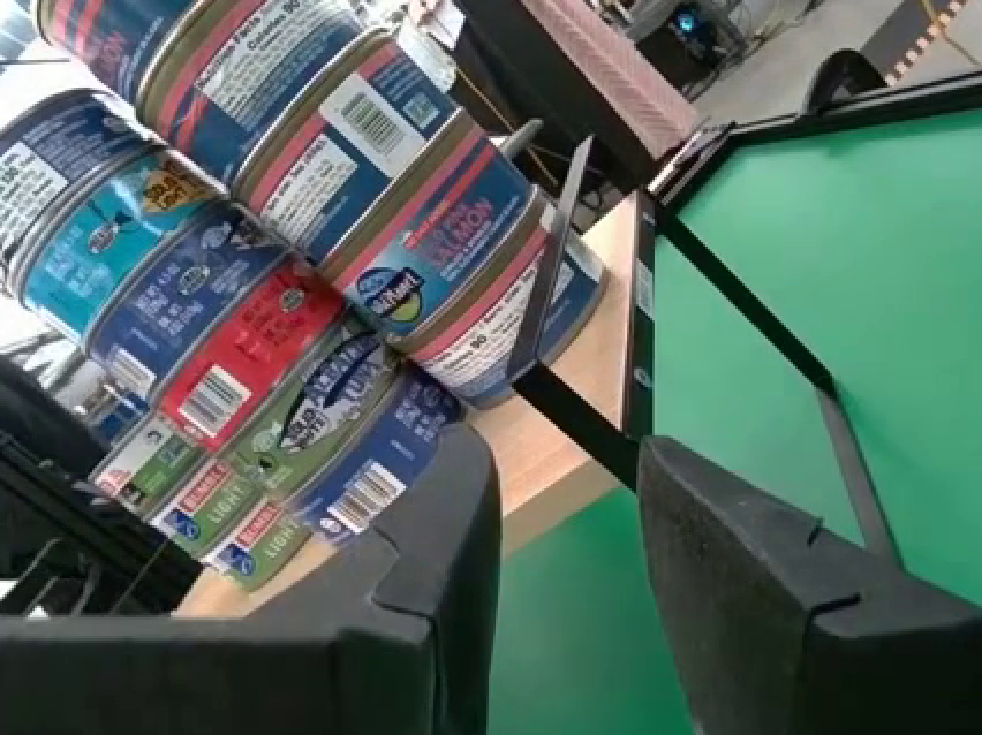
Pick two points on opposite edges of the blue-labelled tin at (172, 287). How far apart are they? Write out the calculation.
Real size: about 3.0 cm
Opposite edges: (148, 266), (213, 325)
Size in pixels = sqrt((213 - 148)^2 + (325 - 266)^2) = 88 px
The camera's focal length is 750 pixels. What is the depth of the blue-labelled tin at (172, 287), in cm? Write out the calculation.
Depth = focal length * real size / size in pixels = 750 * 3.0 / 88 = 25.6 cm
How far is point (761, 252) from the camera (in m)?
0.56
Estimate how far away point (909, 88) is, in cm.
54.3
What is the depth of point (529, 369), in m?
0.18
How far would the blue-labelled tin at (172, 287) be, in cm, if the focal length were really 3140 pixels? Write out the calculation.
Depth = focal length * real size / size in pixels = 3140 * 3.0 / 88 = 107.0 cm
